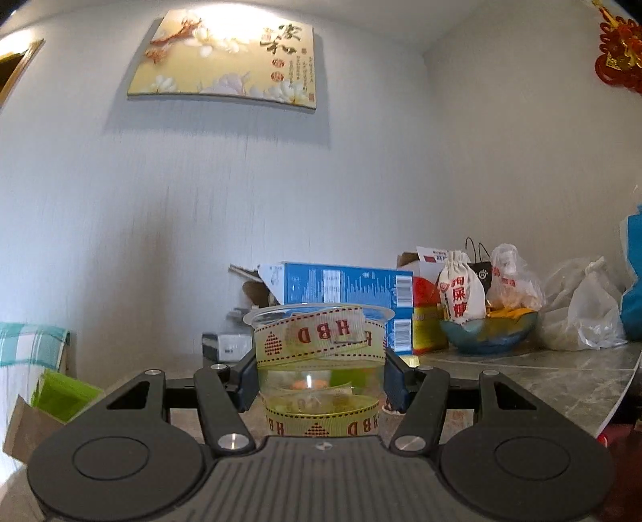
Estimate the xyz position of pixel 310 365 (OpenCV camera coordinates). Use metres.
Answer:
(-0.004, 0.031, 0.115)

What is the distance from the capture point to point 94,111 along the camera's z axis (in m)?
0.664

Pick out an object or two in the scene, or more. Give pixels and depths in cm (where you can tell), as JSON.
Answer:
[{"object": "clear plastic cup", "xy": [321, 361]}, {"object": "bowl", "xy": [487, 333], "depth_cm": 52.8}]

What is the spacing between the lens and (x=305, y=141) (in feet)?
3.032

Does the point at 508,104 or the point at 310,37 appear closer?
the point at 508,104

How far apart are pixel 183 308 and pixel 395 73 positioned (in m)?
1.383

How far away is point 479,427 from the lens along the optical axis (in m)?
0.060

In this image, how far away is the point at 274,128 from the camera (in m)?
0.889

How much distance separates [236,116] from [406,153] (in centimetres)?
66.0

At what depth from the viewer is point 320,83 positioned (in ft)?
3.226

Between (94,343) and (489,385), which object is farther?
(94,343)

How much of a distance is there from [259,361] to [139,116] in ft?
3.307

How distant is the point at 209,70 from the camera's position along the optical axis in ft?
2.606

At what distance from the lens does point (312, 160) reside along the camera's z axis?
924 mm

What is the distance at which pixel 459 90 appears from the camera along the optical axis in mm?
1082

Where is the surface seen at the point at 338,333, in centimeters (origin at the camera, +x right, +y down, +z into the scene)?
(0.7, 1.8, 11.7)

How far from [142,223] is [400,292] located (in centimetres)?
70.0

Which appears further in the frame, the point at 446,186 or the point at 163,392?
the point at 446,186
